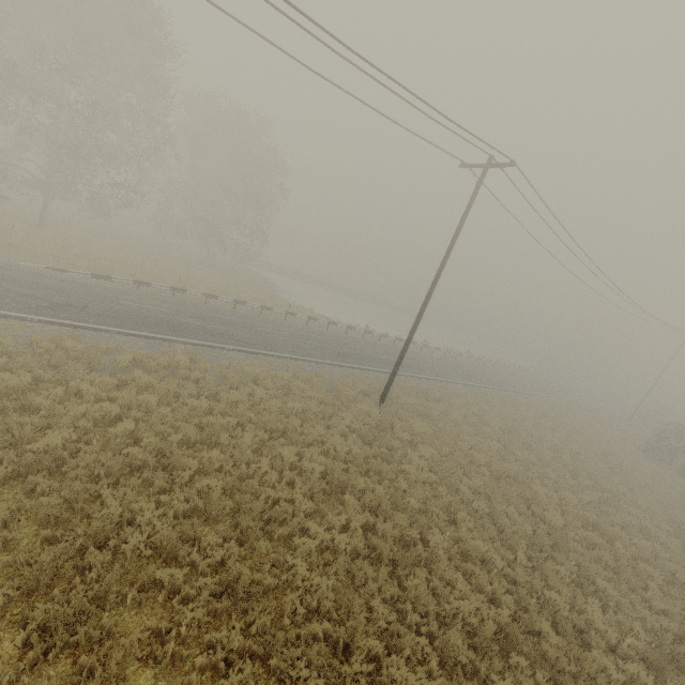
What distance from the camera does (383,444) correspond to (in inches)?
526

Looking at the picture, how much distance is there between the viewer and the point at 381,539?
29.1 ft

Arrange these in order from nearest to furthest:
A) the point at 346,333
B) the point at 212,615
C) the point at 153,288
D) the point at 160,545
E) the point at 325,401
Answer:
the point at 212,615 < the point at 160,545 < the point at 325,401 < the point at 153,288 < the point at 346,333

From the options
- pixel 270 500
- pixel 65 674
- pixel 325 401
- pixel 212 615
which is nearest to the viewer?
pixel 65 674

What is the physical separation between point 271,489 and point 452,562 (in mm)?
5095

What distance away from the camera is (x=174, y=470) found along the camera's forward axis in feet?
27.0

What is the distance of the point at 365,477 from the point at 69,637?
7461 millimetres

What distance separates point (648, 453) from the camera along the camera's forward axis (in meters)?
28.8

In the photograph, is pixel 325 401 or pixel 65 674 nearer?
pixel 65 674

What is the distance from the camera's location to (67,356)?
37.6 feet

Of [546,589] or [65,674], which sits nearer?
[65,674]

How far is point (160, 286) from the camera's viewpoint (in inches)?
839

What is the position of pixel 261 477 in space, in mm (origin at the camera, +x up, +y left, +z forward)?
(-3793, 2264, 9594)

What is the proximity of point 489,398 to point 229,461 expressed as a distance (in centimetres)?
2188

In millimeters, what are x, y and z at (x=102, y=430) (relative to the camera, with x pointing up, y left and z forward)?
(-2359, 6418, 9148)

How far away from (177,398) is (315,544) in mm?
6679

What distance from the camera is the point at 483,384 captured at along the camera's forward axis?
102 feet

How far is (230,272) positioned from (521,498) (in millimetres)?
33985

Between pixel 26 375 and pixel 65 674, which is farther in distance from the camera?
pixel 26 375

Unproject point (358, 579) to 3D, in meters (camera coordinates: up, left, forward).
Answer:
(-5.14, -0.34, 7.43)

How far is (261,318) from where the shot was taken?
2445 centimetres
